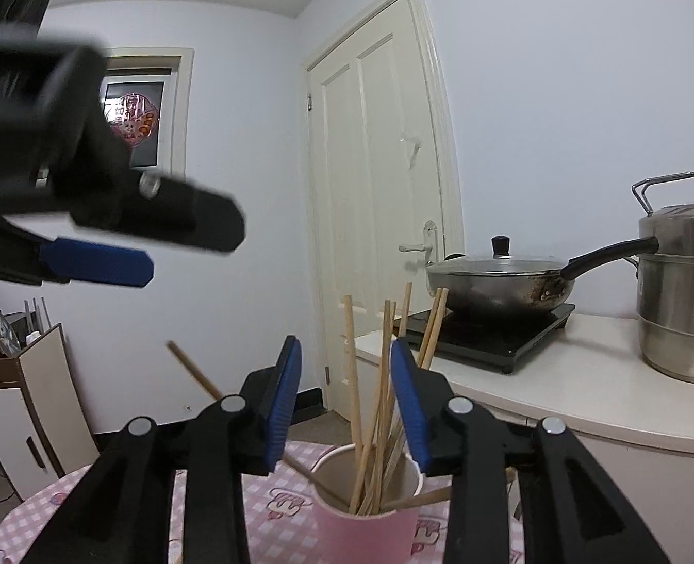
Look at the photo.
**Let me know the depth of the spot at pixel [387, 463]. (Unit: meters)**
The spot at pixel [387, 463] sits about 0.213 meters away.

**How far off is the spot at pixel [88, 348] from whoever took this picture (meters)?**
I'd estimate 1.128 meters.

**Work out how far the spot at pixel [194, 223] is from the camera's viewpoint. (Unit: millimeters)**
About 75 millimeters from the camera.

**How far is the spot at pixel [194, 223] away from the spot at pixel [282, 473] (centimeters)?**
Approximately 36.4 centimeters.

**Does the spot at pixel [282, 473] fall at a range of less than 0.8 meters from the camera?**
yes

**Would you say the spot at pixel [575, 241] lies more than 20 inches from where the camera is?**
yes

